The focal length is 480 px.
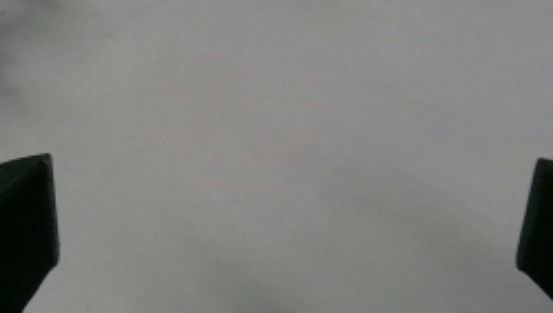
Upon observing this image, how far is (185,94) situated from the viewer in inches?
10.41

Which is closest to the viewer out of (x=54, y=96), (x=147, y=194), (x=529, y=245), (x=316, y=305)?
(x=529, y=245)

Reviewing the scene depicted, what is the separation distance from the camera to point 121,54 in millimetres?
301

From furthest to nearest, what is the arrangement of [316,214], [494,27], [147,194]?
[494,27] > [147,194] > [316,214]

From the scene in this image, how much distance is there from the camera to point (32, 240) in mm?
82

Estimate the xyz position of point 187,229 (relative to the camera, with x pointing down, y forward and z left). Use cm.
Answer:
(3.2, 20.9, 3.9)

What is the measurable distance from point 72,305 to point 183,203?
0.06 metres

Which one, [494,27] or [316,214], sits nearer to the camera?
[316,214]

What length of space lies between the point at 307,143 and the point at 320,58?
59mm

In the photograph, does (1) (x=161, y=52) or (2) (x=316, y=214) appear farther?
(1) (x=161, y=52)

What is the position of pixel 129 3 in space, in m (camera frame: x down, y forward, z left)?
(-0.112, 0.339, 0.107)

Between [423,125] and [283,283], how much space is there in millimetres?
94

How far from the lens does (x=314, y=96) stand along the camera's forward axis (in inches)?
9.62

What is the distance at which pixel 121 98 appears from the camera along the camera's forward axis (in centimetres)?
27.4

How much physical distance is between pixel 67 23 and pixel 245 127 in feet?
0.62

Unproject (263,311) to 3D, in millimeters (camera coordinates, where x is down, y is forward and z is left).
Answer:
(57, 181, 5)

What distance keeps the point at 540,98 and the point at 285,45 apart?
0.13m

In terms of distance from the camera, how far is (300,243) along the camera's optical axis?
195 millimetres

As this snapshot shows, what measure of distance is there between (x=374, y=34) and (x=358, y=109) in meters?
0.06

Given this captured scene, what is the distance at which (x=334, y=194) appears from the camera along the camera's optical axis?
20.7cm

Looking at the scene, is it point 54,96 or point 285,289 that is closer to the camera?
point 285,289

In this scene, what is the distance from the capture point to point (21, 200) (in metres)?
0.08

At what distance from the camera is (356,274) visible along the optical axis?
0.18m
